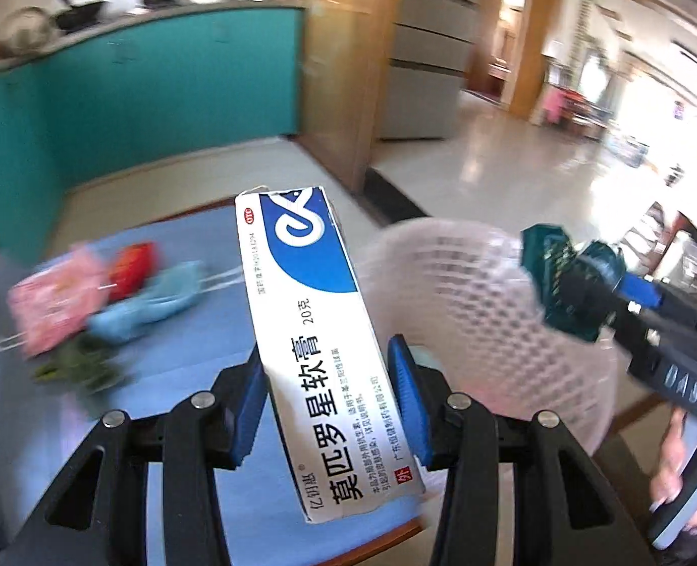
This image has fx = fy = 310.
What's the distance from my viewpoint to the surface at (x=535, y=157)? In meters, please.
2.10 m
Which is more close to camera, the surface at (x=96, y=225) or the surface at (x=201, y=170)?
the surface at (x=96, y=225)
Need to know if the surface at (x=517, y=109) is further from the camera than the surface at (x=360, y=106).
yep
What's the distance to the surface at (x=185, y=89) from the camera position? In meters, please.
1.07 m
